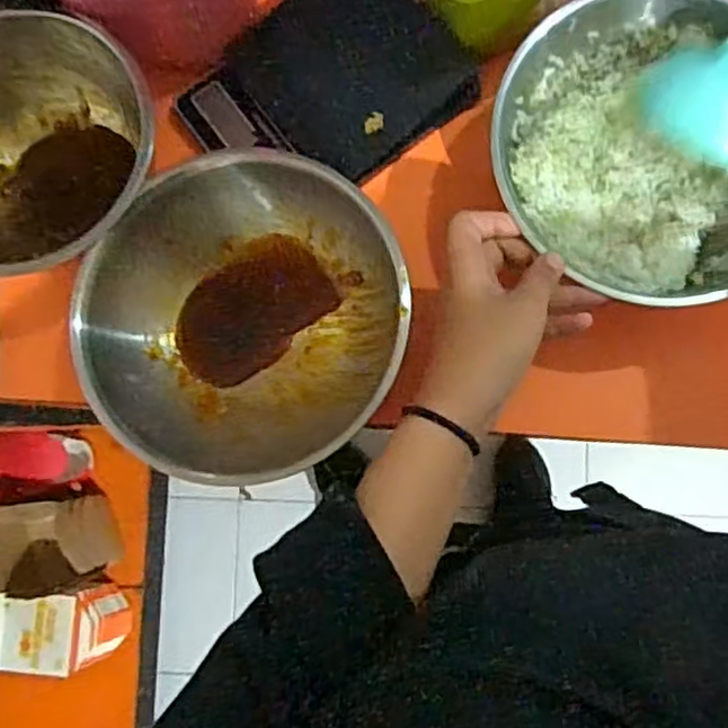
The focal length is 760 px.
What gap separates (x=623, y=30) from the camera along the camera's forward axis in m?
0.471

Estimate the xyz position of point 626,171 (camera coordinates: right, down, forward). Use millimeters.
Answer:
(170, -125, 474)

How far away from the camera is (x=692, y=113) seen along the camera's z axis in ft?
1.339

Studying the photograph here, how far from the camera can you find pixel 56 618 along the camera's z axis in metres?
1.153

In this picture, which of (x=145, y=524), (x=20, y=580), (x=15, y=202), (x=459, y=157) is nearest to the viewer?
(x=459, y=157)

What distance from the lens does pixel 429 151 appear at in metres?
0.520

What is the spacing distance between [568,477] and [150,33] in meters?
1.005

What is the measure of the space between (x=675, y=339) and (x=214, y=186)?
31.3cm

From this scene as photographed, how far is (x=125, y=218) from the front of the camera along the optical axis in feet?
1.548

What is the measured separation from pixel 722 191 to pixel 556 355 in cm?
15.5

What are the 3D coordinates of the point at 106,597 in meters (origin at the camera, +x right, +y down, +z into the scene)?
(-0.383, 0.352, 1.188)

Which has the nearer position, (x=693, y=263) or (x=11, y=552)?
(x=693, y=263)

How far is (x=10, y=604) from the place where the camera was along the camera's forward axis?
46.40 inches

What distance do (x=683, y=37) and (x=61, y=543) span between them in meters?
0.996

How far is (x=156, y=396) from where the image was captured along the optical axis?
509 mm

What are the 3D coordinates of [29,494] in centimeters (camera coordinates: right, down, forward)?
(-48.7, 19.2, 117.6)

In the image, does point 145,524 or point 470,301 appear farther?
point 145,524

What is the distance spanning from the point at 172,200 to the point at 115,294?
6.8 centimetres

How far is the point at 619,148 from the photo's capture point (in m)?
0.470

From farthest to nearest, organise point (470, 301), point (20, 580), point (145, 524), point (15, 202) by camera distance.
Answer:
point (145, 524) > point (20, 580) > point (15, 202) > point (470, 301)

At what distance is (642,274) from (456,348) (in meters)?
0.143

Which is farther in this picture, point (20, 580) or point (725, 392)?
point (20, 580)

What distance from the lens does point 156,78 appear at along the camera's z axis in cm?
52.9
